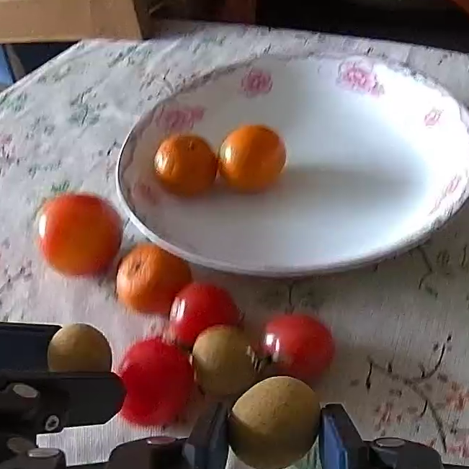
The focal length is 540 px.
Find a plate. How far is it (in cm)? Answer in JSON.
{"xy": [383, 153], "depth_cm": 27.8}
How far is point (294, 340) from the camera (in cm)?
19.5
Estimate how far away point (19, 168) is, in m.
0.319
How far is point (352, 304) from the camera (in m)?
0.229
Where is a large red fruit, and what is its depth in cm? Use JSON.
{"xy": [155, 371], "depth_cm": 19.3}
